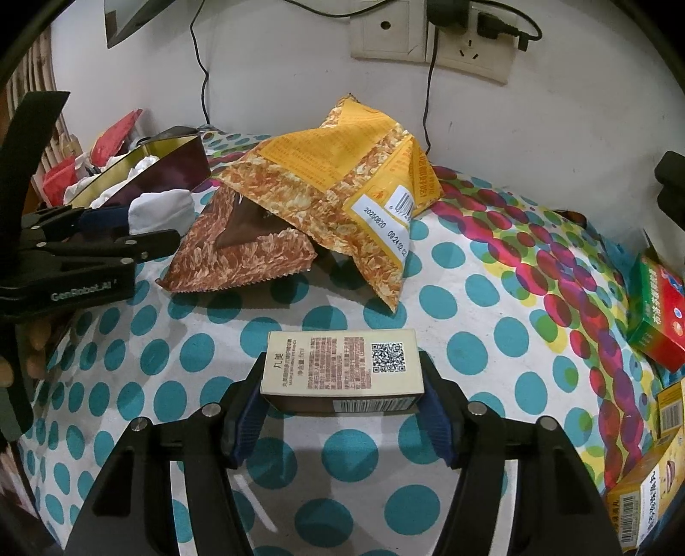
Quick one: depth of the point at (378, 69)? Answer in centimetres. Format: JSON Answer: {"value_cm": 21.0}
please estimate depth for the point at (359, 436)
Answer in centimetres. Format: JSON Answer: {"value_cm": 10.3}
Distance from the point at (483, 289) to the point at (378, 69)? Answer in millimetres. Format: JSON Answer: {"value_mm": 253}
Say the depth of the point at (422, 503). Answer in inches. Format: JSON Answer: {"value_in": 3.2}
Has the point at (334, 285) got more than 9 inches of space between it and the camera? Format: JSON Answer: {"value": false}
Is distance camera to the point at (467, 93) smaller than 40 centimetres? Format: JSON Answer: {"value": true}
